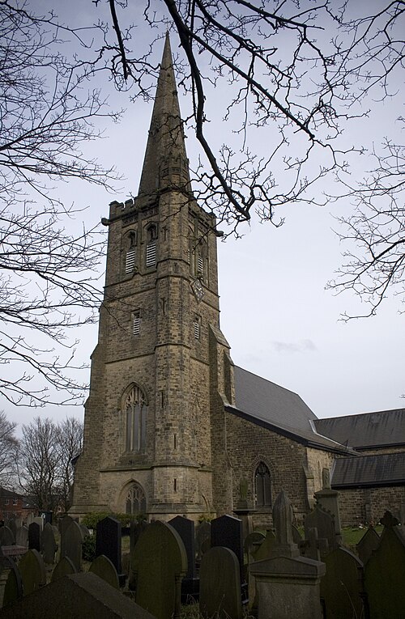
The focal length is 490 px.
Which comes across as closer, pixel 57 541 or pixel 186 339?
pixel 57 541

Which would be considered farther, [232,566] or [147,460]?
[147,460]

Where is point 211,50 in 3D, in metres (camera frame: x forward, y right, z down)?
(4.05, 0.08, -2.15)

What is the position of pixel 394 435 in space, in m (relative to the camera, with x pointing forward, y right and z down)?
(30.14, 11.88, 7.80)

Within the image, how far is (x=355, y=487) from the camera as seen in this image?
63.7 feet

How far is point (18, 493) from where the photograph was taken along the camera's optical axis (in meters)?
61.0

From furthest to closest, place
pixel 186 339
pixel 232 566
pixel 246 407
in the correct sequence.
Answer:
pixel 246 407
pixel 186 339
pixel 232 566

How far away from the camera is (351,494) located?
19391 mm

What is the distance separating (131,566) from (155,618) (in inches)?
174

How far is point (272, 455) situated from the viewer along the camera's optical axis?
20453 millimetres

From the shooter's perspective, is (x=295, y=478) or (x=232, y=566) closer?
(x=232, y=566)

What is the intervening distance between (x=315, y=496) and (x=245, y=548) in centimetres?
404

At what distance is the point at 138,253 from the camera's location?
2436cm

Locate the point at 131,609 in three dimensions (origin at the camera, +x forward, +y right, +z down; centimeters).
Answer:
(227, -33, 140)

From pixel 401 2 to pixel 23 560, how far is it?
315 inches

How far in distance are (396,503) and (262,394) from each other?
12134 mm

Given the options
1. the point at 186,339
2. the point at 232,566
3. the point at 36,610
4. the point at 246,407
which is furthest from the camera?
the point at 246,407

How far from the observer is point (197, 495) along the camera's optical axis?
1955 centimetres

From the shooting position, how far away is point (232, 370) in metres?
23.4

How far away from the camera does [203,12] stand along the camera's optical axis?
393cm

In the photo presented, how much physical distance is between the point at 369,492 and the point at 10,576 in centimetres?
1625

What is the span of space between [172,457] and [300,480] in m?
5.19

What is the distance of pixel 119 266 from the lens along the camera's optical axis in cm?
2486
